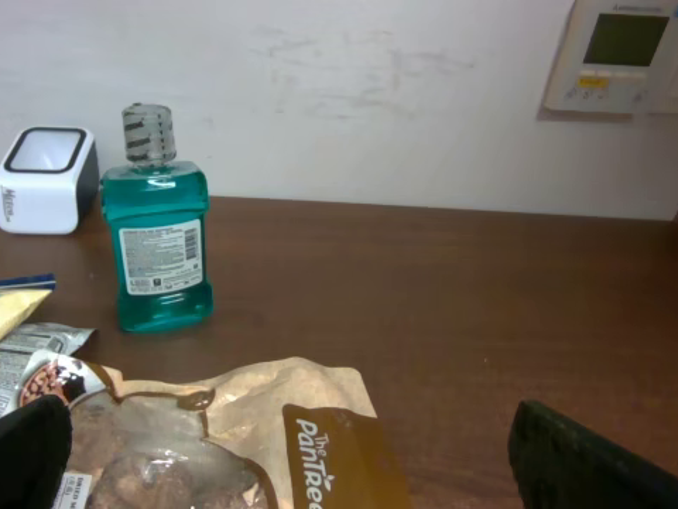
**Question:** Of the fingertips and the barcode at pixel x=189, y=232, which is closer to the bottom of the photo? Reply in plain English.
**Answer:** The fingertips are nearer the bottom of the photo than the barcode at pixel x=189, y=232.

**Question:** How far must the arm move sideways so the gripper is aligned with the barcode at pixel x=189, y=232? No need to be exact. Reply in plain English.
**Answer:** Close to 8 cm left.

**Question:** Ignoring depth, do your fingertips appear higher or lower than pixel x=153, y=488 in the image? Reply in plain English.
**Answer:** In the image, the fingertips appear higher than pixel x=153, y=488.

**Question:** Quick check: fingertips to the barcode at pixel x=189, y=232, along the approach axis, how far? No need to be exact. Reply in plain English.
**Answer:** Something like 25 cm.

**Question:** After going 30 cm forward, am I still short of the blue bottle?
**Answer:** no

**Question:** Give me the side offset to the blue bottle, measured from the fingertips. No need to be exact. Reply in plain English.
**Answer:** Something like 9 cm left.

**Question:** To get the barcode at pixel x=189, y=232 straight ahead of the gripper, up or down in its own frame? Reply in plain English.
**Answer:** Move the gripper down.

